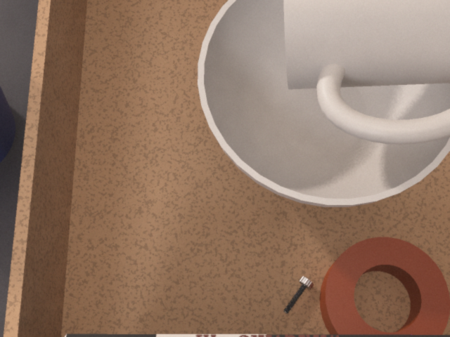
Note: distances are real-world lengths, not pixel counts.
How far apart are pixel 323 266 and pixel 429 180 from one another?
7.5 cm

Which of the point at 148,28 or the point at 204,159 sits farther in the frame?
the point at 148,28

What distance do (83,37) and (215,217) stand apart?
0.421ft

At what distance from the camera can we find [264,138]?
35.3 centimetres

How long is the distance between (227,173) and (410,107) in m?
0.103

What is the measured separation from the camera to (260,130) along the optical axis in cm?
35.4

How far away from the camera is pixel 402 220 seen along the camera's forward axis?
34.4cm

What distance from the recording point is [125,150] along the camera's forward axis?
0.355 m

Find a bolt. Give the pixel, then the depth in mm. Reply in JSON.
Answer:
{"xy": [299, 293], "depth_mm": 327}

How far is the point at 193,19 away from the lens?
381 millimetres

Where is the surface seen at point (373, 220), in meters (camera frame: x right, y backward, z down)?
(0.077, -0.344, 0.027)

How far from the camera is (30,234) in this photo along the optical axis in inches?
10.68

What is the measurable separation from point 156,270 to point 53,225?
0.058 m

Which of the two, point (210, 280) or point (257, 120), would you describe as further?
point (257, 120)

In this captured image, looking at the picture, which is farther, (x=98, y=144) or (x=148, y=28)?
(x=148, y=28)

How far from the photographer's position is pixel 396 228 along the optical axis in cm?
34.3

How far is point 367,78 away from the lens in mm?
287

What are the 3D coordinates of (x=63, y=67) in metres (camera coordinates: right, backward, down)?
(-0.080, -0.327, -0.050)
